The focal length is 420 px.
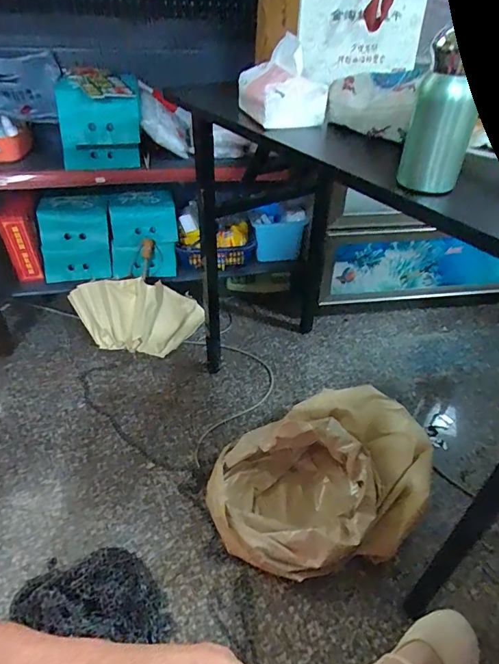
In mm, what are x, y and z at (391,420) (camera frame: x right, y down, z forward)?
(328, 205, 973)

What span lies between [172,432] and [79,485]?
0.813ft

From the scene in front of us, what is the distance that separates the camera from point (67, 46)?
1286mm

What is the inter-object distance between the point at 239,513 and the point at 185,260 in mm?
805

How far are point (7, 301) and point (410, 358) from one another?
1349mm

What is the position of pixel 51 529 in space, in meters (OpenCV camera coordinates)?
(-0.424, 0.424, 0.908)

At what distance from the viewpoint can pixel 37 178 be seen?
116.4 centimetres

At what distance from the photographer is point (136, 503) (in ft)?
3.112

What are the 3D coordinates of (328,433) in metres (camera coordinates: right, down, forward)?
(0.169, 0.217, 0.905)

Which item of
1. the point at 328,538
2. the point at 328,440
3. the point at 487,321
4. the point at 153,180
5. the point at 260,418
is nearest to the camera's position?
the point at 328,538

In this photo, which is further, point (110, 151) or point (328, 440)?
point (110, 151)

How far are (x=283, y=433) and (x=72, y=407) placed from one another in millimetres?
594

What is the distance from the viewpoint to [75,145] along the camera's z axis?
46.49 inches

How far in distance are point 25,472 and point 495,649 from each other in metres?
1.032

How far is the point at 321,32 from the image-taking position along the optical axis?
0.662 metres

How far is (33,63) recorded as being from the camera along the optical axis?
46.58 inches

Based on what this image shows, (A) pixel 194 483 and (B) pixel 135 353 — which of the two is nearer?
(A) pixel 194 483

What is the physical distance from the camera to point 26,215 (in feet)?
4.262

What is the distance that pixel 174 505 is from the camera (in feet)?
3.094

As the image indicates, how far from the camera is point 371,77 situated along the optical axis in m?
0.558

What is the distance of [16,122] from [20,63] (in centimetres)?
15.4

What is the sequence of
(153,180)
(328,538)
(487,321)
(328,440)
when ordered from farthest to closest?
(487,321), (153,180), (328,440), (328,538)
